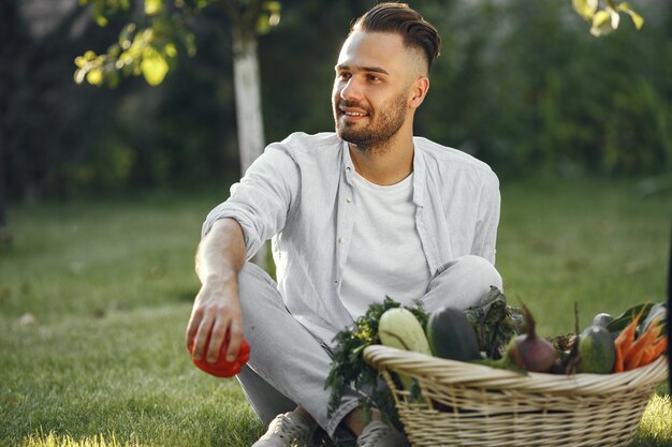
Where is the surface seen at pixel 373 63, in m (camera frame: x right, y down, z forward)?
(0.12, -0.52, 3.03)

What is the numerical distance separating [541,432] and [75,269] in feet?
15.7

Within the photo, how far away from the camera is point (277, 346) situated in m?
2.62

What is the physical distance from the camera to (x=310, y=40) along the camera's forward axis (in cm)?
1016

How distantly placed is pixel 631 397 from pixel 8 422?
6.47ft

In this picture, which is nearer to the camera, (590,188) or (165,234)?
(165,234)

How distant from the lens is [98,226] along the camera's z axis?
27.1 feet

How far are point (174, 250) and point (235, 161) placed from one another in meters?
4.08

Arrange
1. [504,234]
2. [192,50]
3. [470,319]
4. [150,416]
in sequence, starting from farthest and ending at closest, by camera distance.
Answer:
[504,234], [192,50], [150,416], [470,319]

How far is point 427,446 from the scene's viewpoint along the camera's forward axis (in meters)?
2.31

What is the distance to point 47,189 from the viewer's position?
399 inches

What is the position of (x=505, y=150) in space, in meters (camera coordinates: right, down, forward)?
(1.85, -0.80, 10.15)

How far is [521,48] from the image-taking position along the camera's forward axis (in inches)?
415

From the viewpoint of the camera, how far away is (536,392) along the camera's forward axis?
2.17m

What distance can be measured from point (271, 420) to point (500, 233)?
458cm

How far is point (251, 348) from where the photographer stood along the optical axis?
264 centimetres

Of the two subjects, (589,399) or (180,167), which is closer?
(589,399)

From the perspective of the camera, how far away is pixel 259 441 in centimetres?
258

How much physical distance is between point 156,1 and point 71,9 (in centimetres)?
486

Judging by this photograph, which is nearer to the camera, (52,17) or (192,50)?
(192,50)

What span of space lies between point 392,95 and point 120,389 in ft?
4.96

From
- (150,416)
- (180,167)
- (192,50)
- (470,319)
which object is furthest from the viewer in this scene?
(180,167)

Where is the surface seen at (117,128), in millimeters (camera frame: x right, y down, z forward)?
(-2437, -1066, 10344)
